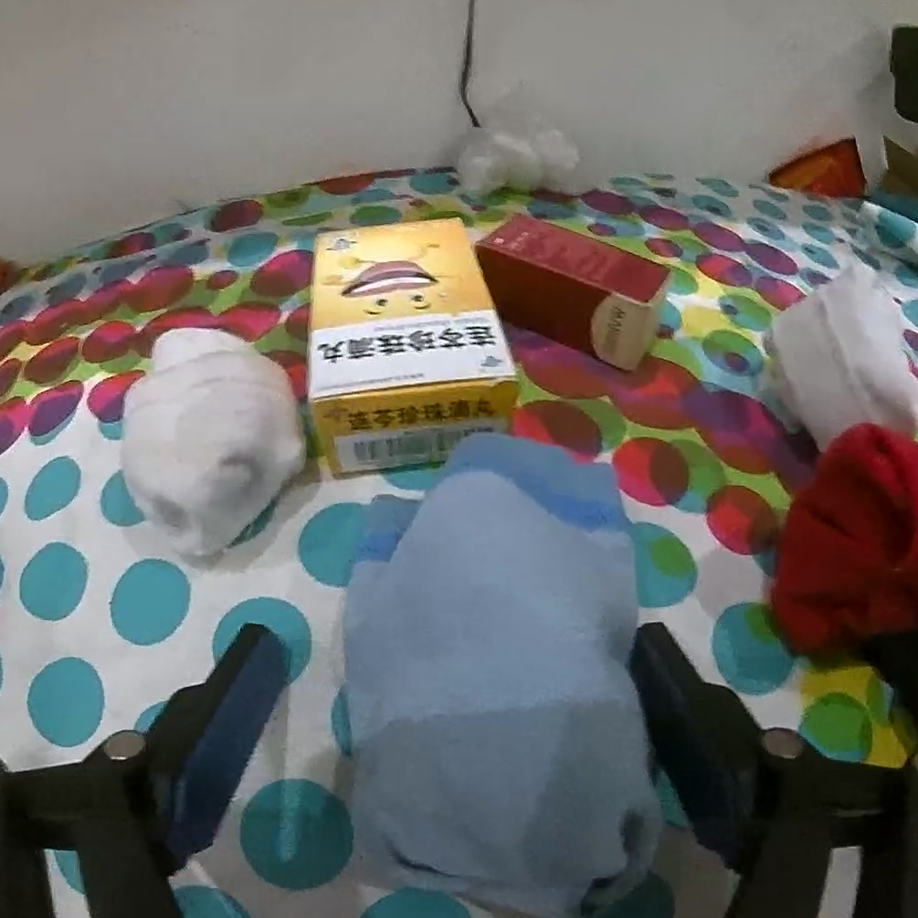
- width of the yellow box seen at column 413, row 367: 50 millimetres
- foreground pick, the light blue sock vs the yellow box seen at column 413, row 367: the light blue sock
